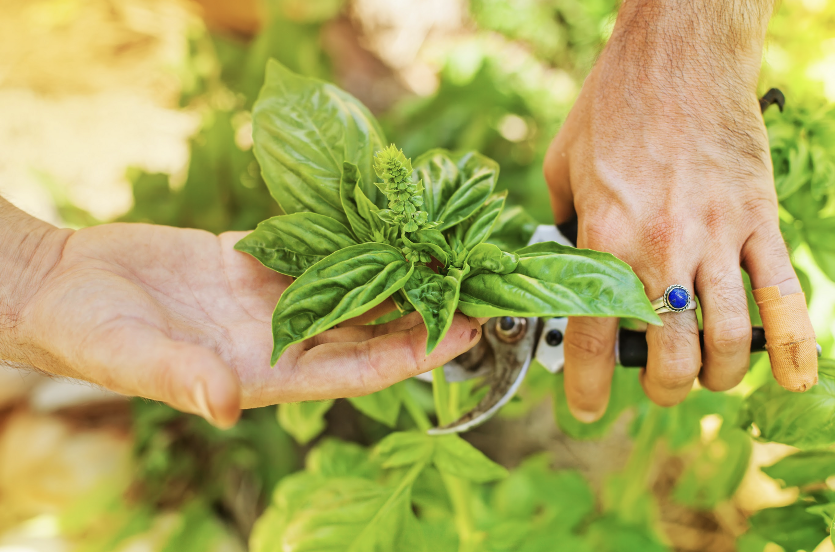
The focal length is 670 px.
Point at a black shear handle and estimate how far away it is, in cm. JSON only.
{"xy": [638, 345], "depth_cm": 29.5}
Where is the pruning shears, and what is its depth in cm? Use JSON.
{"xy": [528, 347], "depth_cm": 30.7}
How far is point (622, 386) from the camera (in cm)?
33.6
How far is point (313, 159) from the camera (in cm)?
28.2
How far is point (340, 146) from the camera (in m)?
0.285
